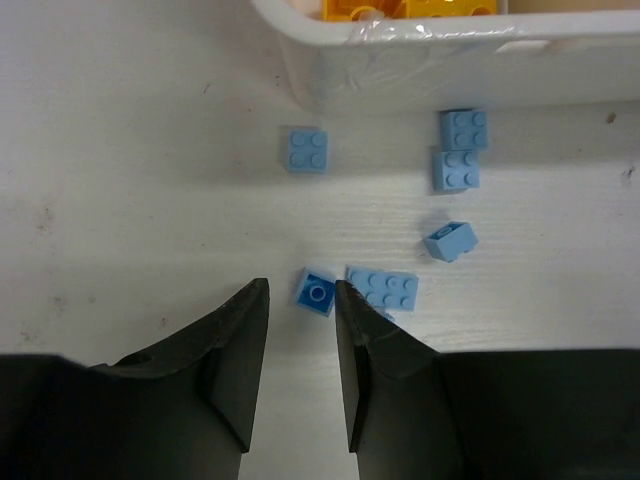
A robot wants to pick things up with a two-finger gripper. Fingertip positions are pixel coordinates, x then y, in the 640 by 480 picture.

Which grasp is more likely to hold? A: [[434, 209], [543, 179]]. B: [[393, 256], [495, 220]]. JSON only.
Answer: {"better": "B", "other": "slips"}

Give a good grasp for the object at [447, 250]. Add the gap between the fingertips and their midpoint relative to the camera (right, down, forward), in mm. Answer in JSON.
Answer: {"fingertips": [[382, 274], [507, 207]], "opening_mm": 63, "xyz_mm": [54, -2, 170]}

